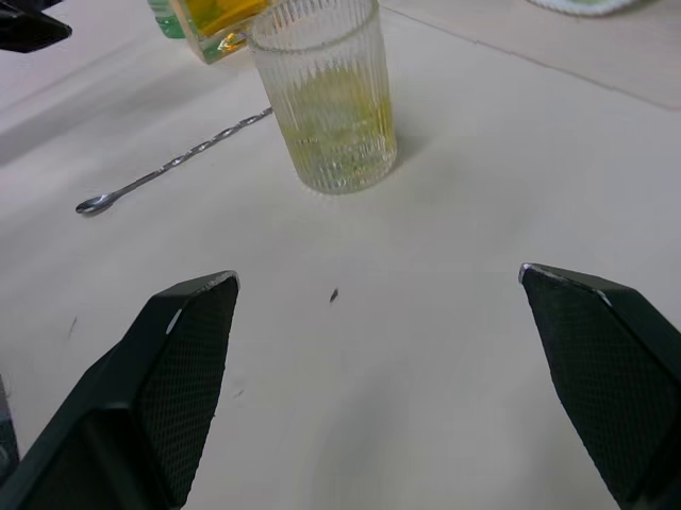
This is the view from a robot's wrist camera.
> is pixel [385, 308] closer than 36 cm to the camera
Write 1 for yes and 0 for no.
1
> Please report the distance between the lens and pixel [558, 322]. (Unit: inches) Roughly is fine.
3 in.
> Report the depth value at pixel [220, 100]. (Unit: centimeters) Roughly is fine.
It's roughly 35 cm from the lens.
